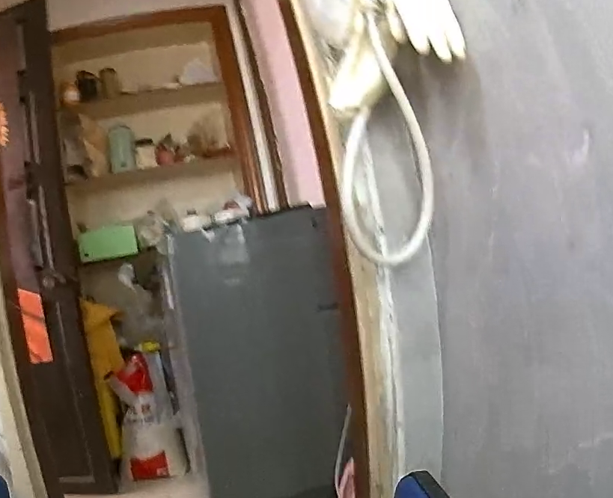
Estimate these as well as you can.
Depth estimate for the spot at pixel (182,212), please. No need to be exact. 203 cm
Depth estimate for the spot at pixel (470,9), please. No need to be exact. 61 cm
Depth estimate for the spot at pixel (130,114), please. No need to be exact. 204 cm
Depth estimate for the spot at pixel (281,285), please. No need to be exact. 118 cm
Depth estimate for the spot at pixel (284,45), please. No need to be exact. 156 cm
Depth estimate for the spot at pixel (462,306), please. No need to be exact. 79 cm
